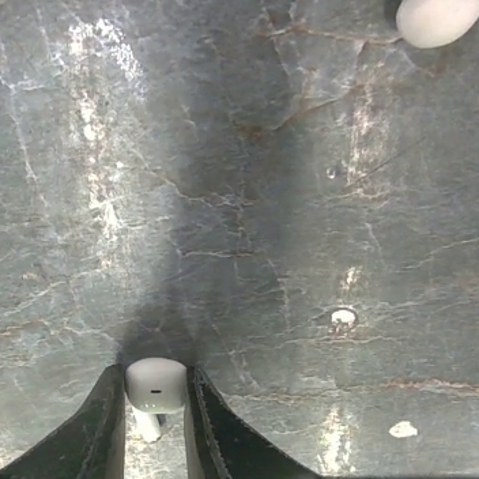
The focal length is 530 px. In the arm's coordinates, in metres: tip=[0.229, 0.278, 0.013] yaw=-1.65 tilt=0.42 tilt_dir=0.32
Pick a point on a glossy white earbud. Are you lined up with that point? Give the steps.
Glossy white earbud: pixel (154, 380)
Spot straight below the gripper: (158, 380)
Gap right in the picture ≈ 0.000 m
Gap up in the picture ≈ 0.001 m
Picture right, in the arm's axes = (cos(yaw), sin(yaw)) = (cos(-1.65), sin(-1.65)) = (-0.079, -0.997)
Picture up, in the arm's axes = (-sin(yaw), cos(yaw)) = (0.997, -0.079)
Move = gap right · picture right + gap up · picture up = 0.000 · (-0.079, -0.997) + 0.001 · (0.997, -0.079) = (0.001, 0.000) m
Target = tip + move = (0.229, 0.278) + (0.001, 0.000) = (0.230, 0.278) m
Distance to move = √(0.001² + 0.000²) = 0.001 m
Lined up (within 0.02 m)? 0.001 < 0.02, so yes
